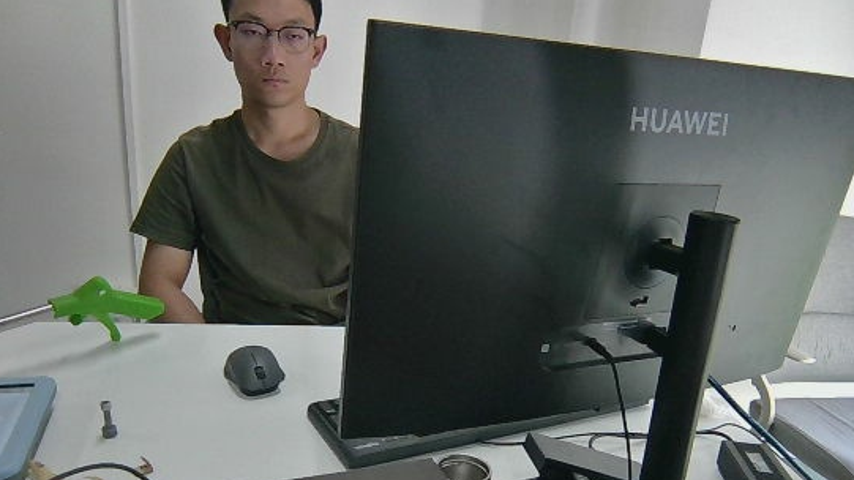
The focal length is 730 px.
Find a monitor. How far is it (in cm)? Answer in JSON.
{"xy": [529, 168], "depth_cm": 54.7}
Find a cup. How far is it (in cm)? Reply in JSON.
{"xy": [469, 472], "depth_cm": 74.8}
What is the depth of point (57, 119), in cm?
207.0
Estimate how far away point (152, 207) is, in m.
1.40
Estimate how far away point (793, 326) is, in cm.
80.6
